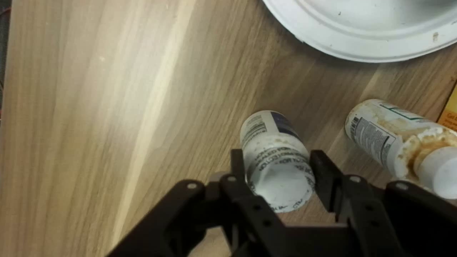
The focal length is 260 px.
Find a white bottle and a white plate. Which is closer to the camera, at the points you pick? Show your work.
White bottle: at (410, 144), depth ≈ 15.3 cm
White plate: at (364, 30), depth ≈ 19.1 cm
Compare the depths: 15.3 < 19.1
Closer: white bottle
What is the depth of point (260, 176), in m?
0.154
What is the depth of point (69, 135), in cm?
23.6
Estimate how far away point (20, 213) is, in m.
0.268
